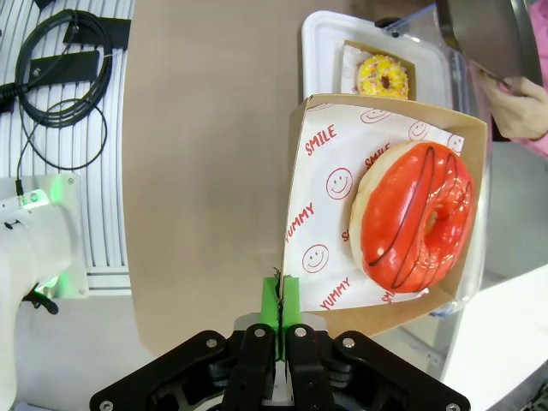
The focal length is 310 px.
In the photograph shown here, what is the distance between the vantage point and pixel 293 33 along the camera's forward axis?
0.421 meters

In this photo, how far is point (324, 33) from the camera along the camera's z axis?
42.2 cm

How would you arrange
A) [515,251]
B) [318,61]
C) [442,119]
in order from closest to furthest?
1. [442,119]
2. [318,61]
3. [515,251]

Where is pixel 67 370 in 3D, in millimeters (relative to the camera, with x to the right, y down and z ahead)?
(-1034, 788, 1151)

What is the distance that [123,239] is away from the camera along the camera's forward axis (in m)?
0.531

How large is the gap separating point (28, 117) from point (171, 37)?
0.332 m

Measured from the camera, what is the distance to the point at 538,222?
7.106ft

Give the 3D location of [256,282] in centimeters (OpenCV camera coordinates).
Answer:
(-2.7, 10.7, 45.9)

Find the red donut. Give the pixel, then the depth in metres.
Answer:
(419, 218), 0.151 metres

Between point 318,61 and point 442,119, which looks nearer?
point 442,119

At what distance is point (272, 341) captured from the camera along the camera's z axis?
9.9 centimetres

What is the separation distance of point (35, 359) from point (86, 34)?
151.9 centimetres

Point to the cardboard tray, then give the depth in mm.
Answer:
(330, 206), 167 mm

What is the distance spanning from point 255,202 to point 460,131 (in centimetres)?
30.4

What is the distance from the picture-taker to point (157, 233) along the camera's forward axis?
0.408 meters

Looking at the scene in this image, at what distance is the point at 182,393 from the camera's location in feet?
0.275

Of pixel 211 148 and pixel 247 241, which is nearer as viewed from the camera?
pixel 211 148

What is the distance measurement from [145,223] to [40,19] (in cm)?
50.7

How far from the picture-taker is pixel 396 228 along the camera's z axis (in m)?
0.148
